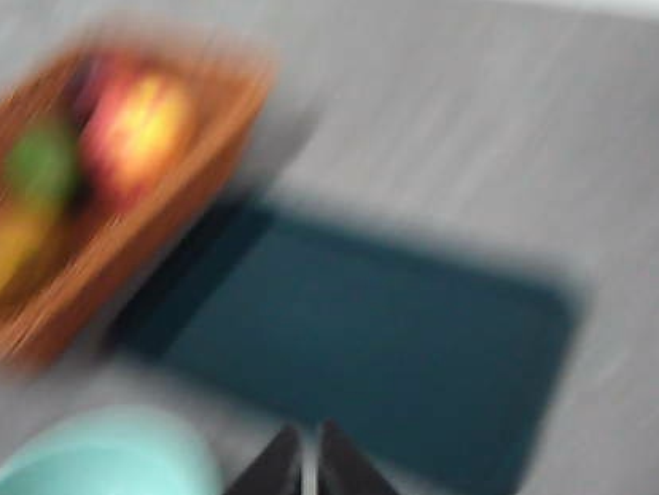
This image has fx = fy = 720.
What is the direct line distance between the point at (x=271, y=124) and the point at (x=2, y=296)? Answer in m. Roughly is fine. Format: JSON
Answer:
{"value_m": 0.26}
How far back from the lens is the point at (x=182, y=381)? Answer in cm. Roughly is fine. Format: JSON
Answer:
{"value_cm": 42}
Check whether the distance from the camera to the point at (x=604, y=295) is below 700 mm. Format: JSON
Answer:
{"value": true}
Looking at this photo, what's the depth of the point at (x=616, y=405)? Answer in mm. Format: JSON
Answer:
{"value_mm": 390}
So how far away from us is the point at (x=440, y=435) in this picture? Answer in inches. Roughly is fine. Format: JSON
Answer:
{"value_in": 15}
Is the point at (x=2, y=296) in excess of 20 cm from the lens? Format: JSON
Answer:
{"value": true}
